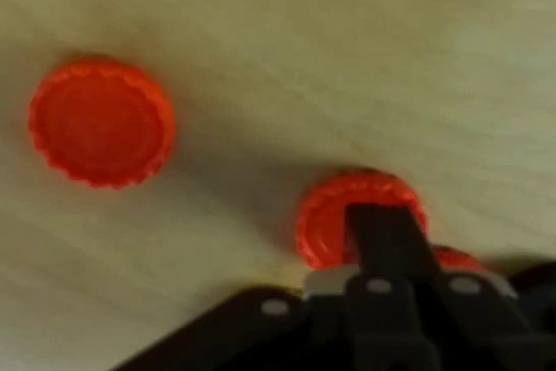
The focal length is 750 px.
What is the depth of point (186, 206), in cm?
18.3
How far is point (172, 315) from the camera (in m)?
0.206
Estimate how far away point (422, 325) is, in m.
0.123
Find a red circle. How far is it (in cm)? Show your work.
Location: (102, 124)
Opposite edges: (33, 96), (170, 147)
Apparent size = sqrt((170 - 33)**2 + (147 - 96)**2) = 146 px
Physical size ~ 3.1 cm
Distance = focal length * physical size / apparent size = 750 * 3.1 / 146 = 15.9 cm
